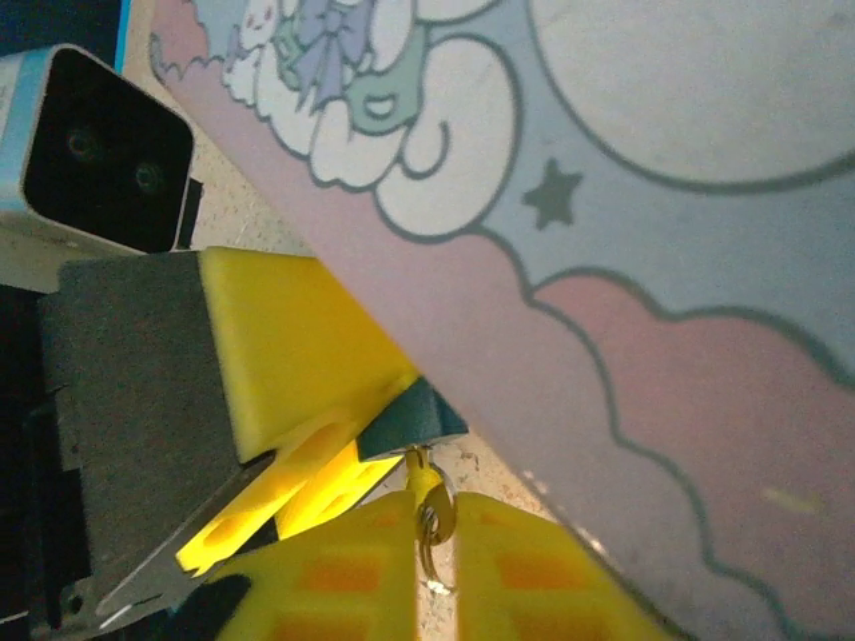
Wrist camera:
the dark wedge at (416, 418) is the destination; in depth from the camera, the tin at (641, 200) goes farther
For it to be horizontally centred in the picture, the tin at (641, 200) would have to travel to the left.
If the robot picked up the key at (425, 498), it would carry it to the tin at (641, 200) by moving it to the right in the frame.
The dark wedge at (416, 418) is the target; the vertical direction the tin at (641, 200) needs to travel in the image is down.
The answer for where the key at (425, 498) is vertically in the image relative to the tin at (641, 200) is down.
